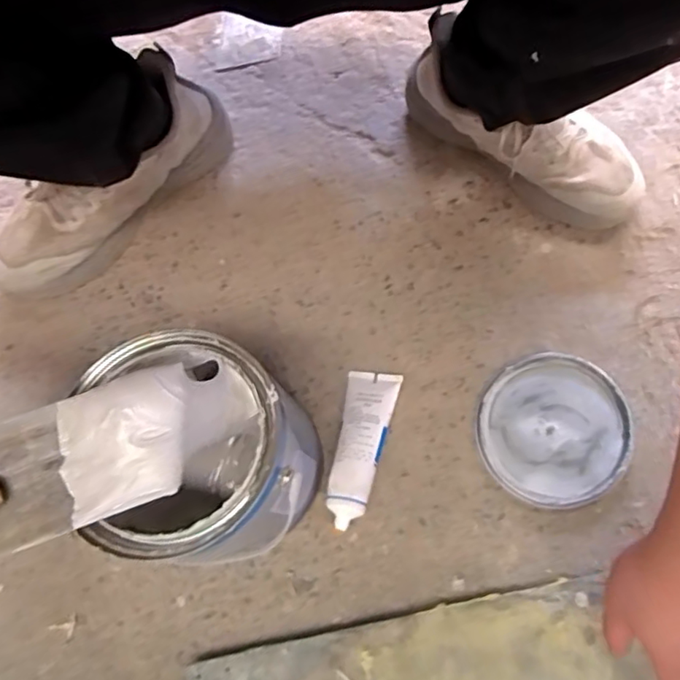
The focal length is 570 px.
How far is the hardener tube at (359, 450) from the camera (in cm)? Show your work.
Opposite edges: (375, 372), (345, 531)
True span ≈ 14.9 cm
Span in pixels = √((375 - 345)² + (531 - 372)²) = 162 px
Depth = focal length × true span / span in pixels = 570 × 14.9 / 162 = 52.4 cm
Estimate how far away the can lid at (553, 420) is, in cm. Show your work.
Opposite edges: (551, 351), (551, 510)
True span ≈ 15.0 cm
Span in pixels = 510 - 351 = 159 px
Depth = focal length × true span / span in pixels = 570 × 15.0 / 159 = 53.8 cm
